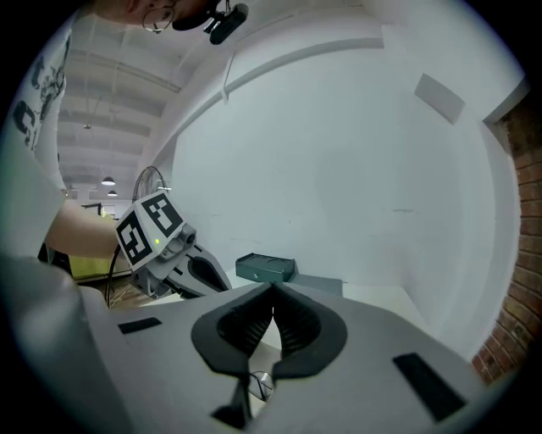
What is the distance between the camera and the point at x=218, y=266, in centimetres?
21.7 centimetres
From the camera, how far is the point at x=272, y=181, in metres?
0.664 metres
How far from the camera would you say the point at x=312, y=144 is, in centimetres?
55.6 centimetres
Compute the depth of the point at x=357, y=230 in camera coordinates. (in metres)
0.475 metres
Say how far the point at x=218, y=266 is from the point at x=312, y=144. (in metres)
0.627 metres
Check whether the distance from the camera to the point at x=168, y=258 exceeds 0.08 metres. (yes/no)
Yes
